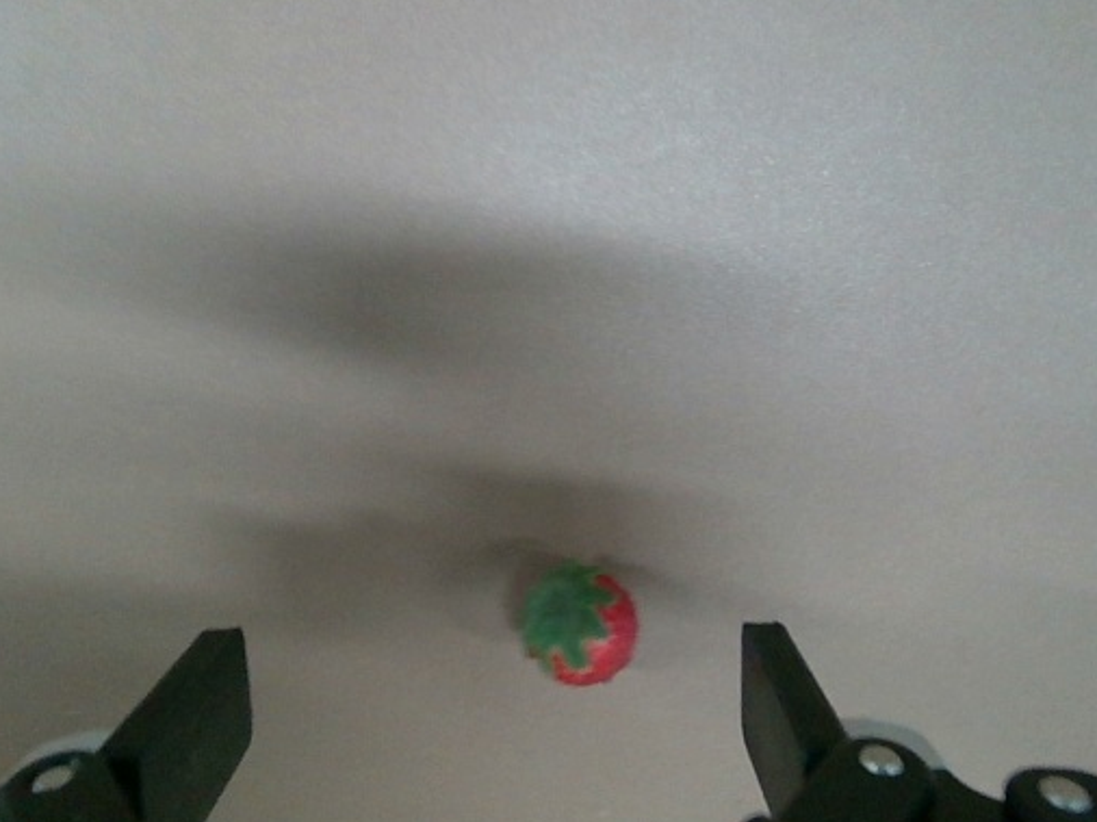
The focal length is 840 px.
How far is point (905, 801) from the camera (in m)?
0.10
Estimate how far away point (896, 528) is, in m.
0.24
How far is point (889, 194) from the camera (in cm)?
22.6
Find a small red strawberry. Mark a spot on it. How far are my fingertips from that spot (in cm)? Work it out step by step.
Where the fingertips would meet: pixel (496, 640), depth ~ 16.4 cm
Small red strawberry: pixel (577, 612), depth ~ 21.8 cm
Forward = object depth - fingertip depth = 21.8 - 16.4 = 5.4 cm
Right of the fingertips ~ 1.8 cm
Down from the fingertips ~ 1.3 cm
Distance = sqrt(forward**2 + right**2 + down**2) = sqrt(5.4**2 + 1.8**2 + 1.3**2) = 5.8 cm
